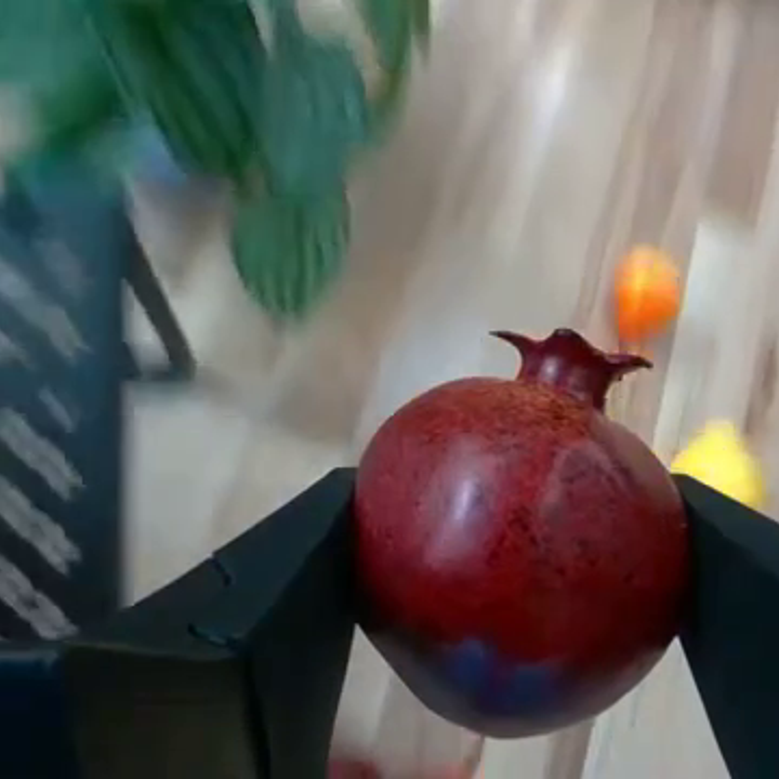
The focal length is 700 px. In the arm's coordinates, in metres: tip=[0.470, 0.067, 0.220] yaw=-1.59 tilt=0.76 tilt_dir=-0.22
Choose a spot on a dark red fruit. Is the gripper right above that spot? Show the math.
Dark red fruit: at (524, 539)
Where the gripper would land: (514, 517)
Gap right in the picture ≈ -0.008 m
Gap up in the picture ≈ -0.009 m
Picture right, in the arm's axes = (cos(yaw), sin(yaw)) = (cos(-1.59), sin(-1.59)) = (-0.019, -1.000)
Picture up, in the arm's axes = (-sin(yaw), cos(yaw)) = (1.000, -0.019)
Move = gap right × picture right + gap up × picture up = -0.008 × (-0.019, -1.000) + (-0.009) × (1.000, -0.019) = (-0.009, 0.008) m
Goal = tip + move = (0.470, 0.067) + (-0.009, 0.008) = (0.461, 0.075) m
Length of the move = √((-0.009)² + 0.008²) = 0.012 m
Lined up (within 0.02 m)? 0.012 < 0.02, so yes
